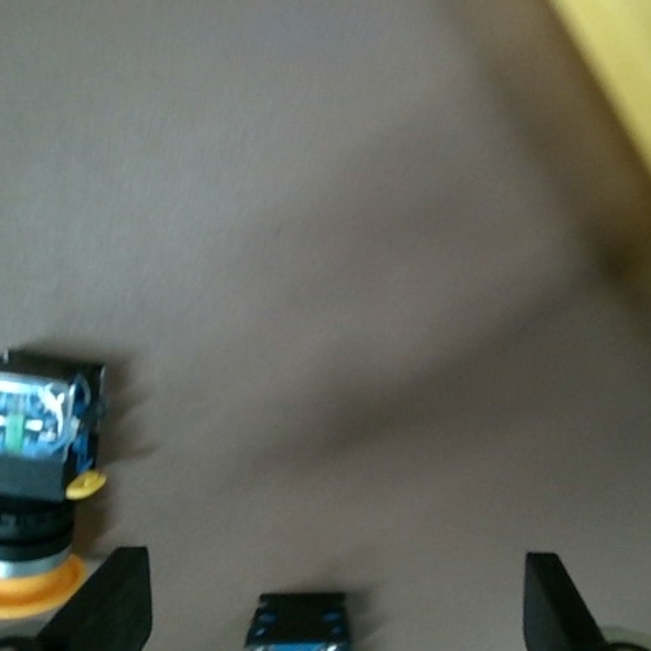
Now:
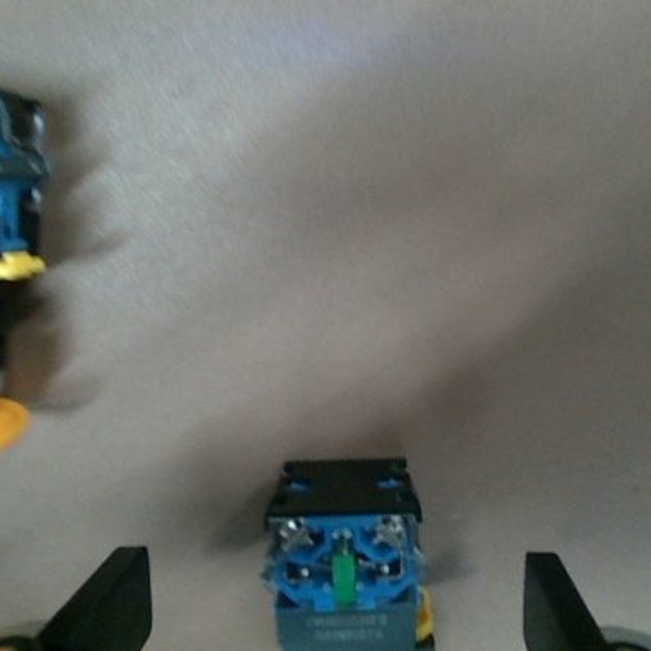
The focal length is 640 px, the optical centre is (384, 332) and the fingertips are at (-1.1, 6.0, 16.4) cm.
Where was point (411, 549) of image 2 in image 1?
out of view
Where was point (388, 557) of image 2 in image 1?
out of view
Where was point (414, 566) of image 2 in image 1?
out of view
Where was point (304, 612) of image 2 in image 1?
out of view
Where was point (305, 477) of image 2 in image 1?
[273, 609]
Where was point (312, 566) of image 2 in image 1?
out of view
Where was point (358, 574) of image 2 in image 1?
out of view
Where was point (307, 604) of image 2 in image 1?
out of view
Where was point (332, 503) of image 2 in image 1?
[289, 634]
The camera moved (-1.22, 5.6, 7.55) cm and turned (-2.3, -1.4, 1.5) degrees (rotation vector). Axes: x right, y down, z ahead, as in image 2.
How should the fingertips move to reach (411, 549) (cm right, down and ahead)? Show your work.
In image 1: out of view, so can't triangulate
Depth by eye ≈ 14.6 cm
Right of the camera = (x − centre x) × depth ÷ focal length = (411 − 384) × 14.6 ÷ 640 = 0.6 cm
Down from the camera = (y − centre y) × depth ÷ focal length = (549 − 332) × 14.6 ÷ 640 = 5.0 cm
From the fingertips = (right, down, depth) − fingertips = (0.6, 5.0, 14.6) − (-1.1, 6.0, 16.4) = (1.7, -1.0, -1.8) cm
Would closing now pinch that exact spot? maybe
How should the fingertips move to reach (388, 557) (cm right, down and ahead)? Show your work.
In image 1: out of view, so can't triangulate
Depth by eye ≈ 14.4 cm
Right of the camera = (x − centre x) × depth ÷ focal length = (388 − 384) × 14.4 ÷ 640 = 0.1 cm
Down from the camera = (y − centre y) × depth ÷ focal length = (557 − 332) × 14.4 ÷ 640 = 5.1 cm
From the fingertips = (right, down, depth) − fingertips = (0.1, 5.1, 14.4) − (-1.1, 6.0, 16.4) = (1.2, -0.9, -2.0) cm
Would closing now pinch that exact spot? maybe
